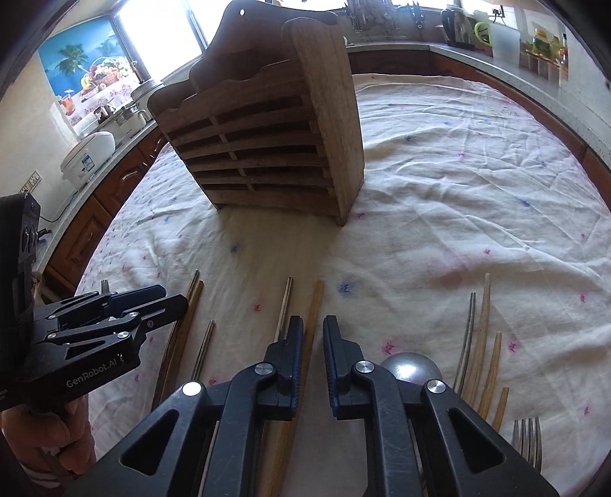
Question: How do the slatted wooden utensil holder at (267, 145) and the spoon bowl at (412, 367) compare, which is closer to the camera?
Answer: the spoon bowl

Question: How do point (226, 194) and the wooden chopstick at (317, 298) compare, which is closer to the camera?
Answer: the wooden chopstick at (317, 298)

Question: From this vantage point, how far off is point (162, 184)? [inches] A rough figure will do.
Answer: 13 in

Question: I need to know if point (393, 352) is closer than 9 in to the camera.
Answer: yep

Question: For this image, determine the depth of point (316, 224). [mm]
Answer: 172 mm

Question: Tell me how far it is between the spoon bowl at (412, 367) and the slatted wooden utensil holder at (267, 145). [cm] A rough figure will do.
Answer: 15 cm

